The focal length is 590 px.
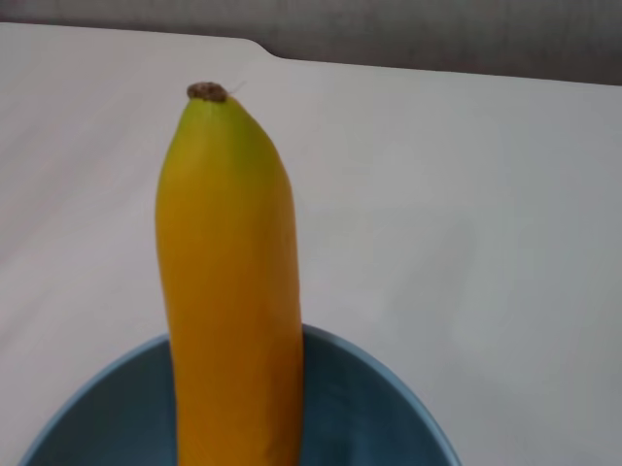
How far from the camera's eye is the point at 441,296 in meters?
0.33

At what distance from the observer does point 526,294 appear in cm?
31.9

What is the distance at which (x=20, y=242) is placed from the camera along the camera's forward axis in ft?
1.45

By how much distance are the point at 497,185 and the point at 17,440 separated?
31.9cm

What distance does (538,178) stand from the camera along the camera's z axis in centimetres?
37.1

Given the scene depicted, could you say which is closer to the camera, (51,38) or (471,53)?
(471,53)

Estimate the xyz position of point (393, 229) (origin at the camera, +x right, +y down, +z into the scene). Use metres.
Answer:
(0.047, -0.003, 0.370)

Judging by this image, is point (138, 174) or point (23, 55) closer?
point (138, 174)

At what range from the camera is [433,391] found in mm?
294

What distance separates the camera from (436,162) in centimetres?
40.0

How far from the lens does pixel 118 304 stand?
380mm

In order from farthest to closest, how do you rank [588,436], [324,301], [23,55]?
[23,55], [324,301], [588,436]

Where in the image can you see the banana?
[227, 291]

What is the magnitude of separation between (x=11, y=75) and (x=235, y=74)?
269mm

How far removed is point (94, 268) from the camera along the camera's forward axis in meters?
0.41

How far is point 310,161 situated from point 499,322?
18.5cm

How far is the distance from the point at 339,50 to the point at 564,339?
1.125 feet

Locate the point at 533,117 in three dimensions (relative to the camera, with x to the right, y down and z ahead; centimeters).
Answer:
(14.8, -8.0, 40.8)
